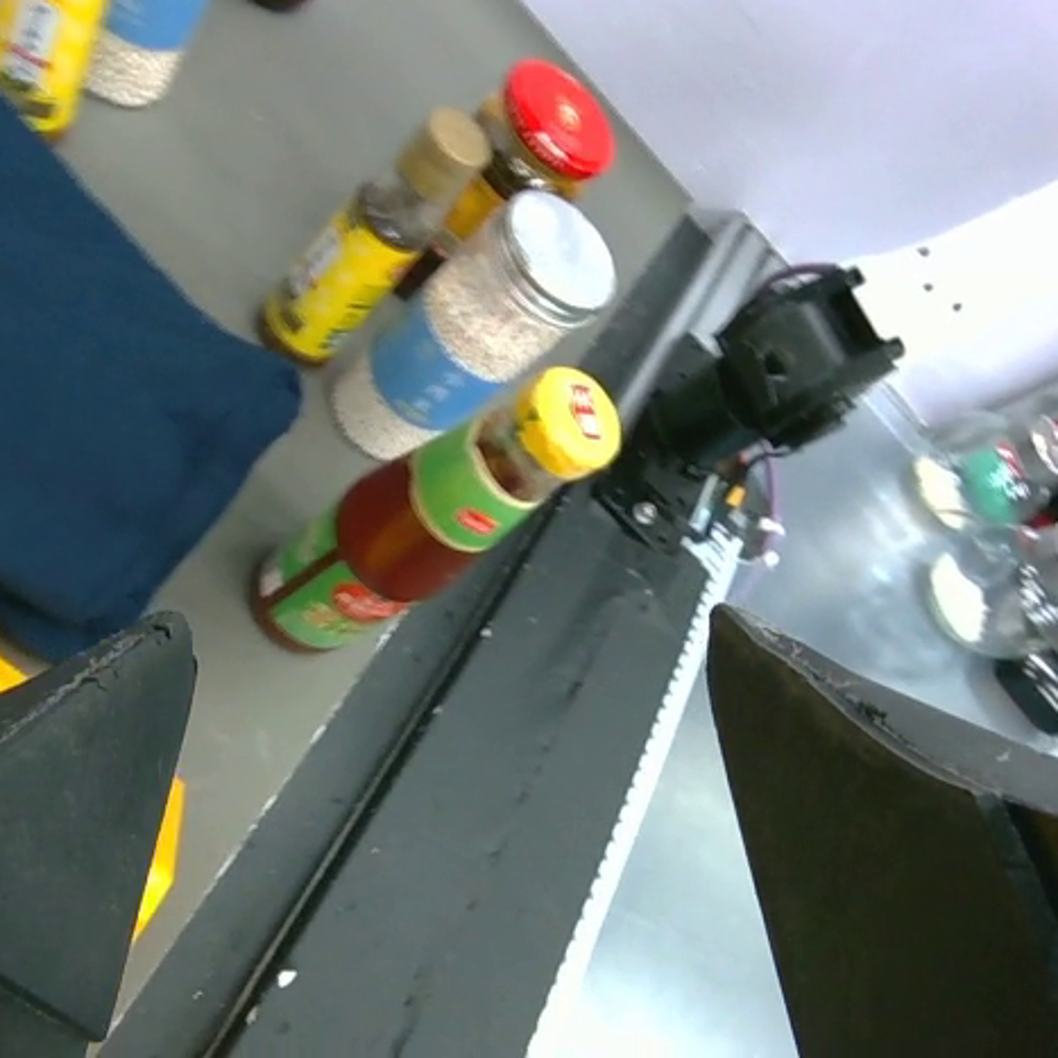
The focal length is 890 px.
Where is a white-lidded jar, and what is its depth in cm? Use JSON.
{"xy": [531, 277], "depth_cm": 34.6}
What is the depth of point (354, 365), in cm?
44.0
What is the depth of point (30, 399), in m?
0.321
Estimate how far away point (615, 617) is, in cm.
50.9
